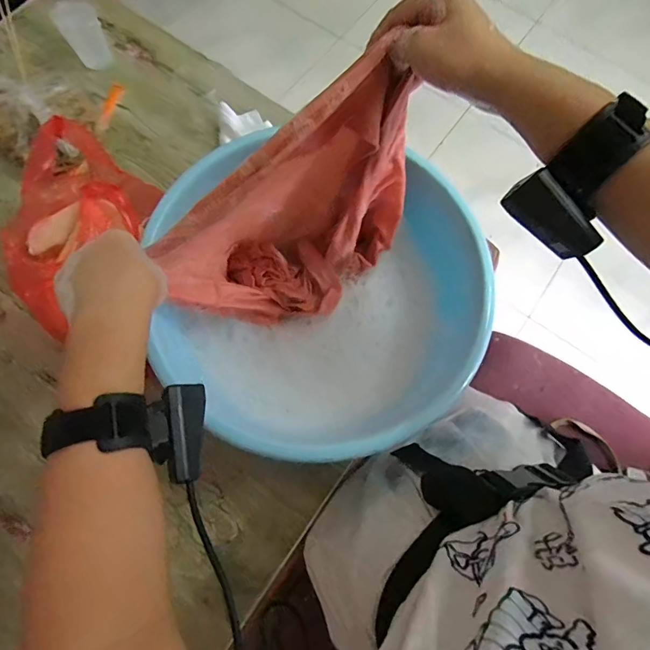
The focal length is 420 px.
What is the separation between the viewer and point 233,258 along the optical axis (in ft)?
1.697

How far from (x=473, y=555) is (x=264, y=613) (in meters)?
0.281

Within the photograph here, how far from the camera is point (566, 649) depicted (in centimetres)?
19.4

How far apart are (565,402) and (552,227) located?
0.696 metres

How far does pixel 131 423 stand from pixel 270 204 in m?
0.274

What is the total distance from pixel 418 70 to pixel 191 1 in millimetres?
2369

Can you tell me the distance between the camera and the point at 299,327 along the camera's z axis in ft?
1.707

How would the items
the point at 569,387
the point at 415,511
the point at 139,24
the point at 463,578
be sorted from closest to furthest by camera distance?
the point at 463,578, the point at 415,511, the point at 139,24, the point at 569,387

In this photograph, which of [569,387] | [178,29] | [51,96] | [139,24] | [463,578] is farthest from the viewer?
[178,29]

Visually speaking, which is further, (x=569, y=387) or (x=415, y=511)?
(x=569, y=387)

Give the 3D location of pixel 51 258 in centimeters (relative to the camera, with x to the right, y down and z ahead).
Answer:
(-34.6, -8.4, 52.7)

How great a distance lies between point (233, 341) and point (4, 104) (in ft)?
1.723

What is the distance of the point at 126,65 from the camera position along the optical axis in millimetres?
688

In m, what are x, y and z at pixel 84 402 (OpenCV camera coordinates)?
(-0.147, 0.047, 0.255)

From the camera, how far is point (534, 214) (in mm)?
299

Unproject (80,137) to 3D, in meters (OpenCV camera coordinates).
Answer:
(-0.280, -0.216, 0.479)

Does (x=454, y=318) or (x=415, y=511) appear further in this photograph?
(x=454, y=318)

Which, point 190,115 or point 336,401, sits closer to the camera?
point 336,401

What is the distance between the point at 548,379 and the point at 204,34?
7.758ft

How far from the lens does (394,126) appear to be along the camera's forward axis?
375 millimetres

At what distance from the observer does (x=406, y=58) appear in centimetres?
30.0

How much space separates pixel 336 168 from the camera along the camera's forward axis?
1.435 ft

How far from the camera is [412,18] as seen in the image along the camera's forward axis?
0.301m
